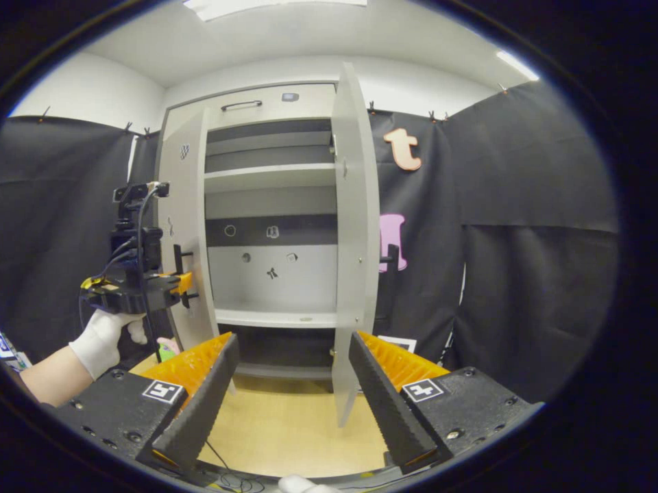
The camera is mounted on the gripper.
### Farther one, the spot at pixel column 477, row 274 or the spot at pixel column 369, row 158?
The spot at pixel column 477, row 274.

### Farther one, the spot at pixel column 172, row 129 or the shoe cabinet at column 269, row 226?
The shoe cabinet at column 269, row 226.

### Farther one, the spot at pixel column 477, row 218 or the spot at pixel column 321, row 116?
The spot at pixel column 477, row 218.

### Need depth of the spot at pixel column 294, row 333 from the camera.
91.1cm.

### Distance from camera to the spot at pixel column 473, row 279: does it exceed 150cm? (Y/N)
N.

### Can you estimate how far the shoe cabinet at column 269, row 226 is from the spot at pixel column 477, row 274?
109.5cm.

